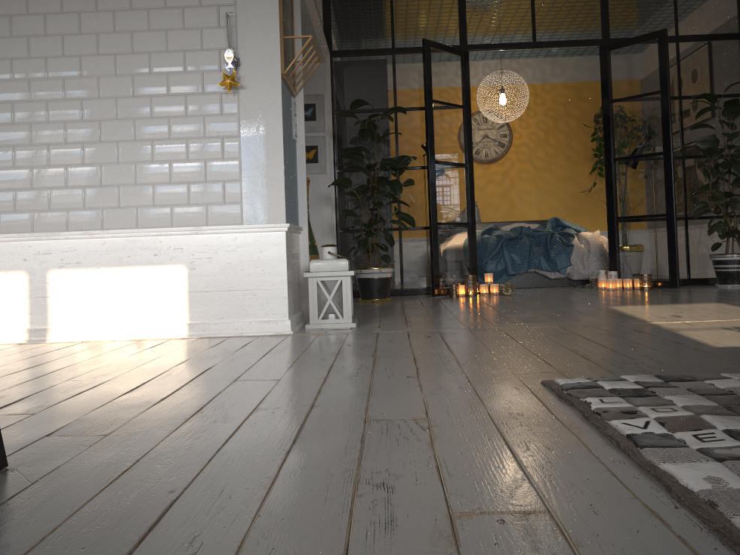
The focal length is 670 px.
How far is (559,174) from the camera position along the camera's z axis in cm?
893

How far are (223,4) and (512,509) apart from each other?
3.24 meters

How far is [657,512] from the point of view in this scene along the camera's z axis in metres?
1.07

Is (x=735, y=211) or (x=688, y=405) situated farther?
(x=735, y=211)

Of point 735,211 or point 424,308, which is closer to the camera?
point 424,308

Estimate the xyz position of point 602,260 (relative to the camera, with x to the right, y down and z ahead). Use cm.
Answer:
(233, -18, 668)

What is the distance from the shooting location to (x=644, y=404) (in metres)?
1.66

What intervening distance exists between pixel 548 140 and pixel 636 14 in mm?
2773

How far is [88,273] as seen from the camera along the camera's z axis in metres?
3.65

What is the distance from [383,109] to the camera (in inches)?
249

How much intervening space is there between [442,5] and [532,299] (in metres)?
2.99

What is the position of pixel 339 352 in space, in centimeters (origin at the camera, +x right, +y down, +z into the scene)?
(-13, 32, 288)

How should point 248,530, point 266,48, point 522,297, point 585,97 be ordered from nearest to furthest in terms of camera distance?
point 248,530, point 266,48, point 522,297, point 585,97

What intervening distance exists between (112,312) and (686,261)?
5.14 metres

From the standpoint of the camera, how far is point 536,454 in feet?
4.51

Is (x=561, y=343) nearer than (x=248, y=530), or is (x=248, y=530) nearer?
(x=248, y=530)

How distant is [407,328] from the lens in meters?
3.65

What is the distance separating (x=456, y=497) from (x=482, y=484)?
80mm

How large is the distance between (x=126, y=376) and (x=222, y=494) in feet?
4.66

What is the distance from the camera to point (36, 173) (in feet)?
11.9

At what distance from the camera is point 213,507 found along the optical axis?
3.83ft

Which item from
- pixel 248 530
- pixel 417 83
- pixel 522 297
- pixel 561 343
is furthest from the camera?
pixel 417 83

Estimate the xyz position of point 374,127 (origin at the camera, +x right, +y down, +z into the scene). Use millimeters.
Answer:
(44, -1337, 5873)
